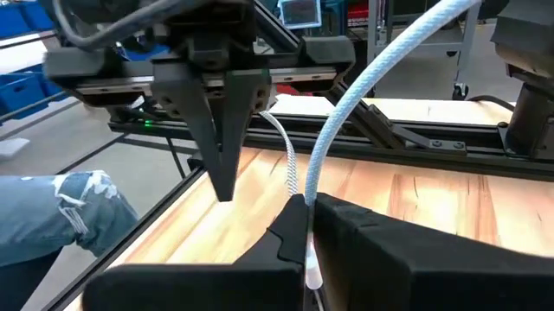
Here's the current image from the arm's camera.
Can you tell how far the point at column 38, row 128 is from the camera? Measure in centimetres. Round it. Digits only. 259
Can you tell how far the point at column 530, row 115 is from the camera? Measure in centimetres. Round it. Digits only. 26
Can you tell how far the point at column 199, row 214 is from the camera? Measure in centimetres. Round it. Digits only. 30
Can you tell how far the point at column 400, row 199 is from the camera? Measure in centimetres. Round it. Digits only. 28
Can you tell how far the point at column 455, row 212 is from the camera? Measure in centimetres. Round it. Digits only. 25
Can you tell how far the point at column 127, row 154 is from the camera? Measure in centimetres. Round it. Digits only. 203
